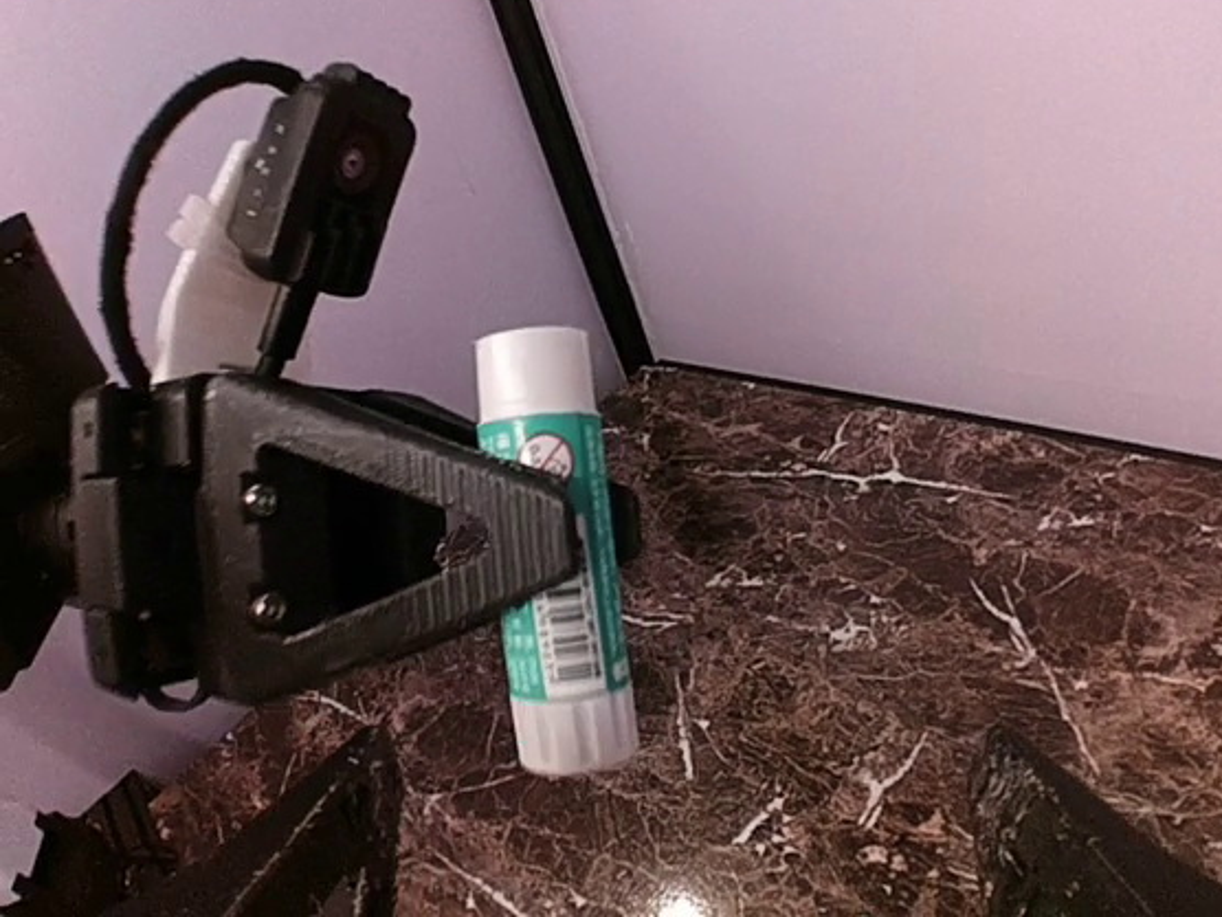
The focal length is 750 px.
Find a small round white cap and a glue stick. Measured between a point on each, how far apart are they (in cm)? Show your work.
Small round white cap: pixel (535, 368), depth ~ 13.0 cm
Glue stick: pixel (563, 641), depth ~ 12.2 cm
Difference across the image ~ 4.7 cm
Depth difference = 13.0 - 12.2 = 0.8 cm
Straight-line distance = sqrt(difference across the image**2 + depth difference**2) = sqrt(4.7**2 + 0.8**2) = 4.8 cm
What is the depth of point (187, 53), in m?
0.478
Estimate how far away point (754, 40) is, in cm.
58.3
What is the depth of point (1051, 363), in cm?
57.3
